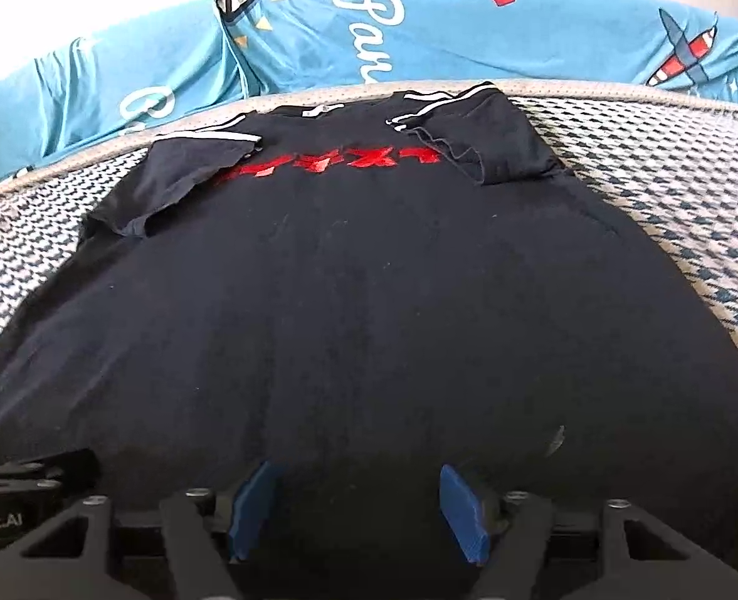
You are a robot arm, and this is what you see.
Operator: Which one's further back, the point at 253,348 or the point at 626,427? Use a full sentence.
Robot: Out of the point at 253,348 and the point at 626,427, the one further from the camera is the point at 253,348.
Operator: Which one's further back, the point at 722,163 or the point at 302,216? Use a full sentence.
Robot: Out of the point at 722,163 and the point at 302,216, the one further from the camera is the point at 722,163.
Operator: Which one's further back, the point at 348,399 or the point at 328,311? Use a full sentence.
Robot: Out of the point at 348,399 and the point at 328,311, the one further from the camera is the point at 328,311.
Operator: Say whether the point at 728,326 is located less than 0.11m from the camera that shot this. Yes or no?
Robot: No.
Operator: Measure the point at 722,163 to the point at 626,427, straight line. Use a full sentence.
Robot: In the real scene, the point at 722,163 and the point at 626,427 are separated by 0.394m, point to point.
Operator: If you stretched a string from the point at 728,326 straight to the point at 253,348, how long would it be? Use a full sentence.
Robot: The Euclidean distance from the point at 728,326 to the point at 253,348 measures 0.255m.
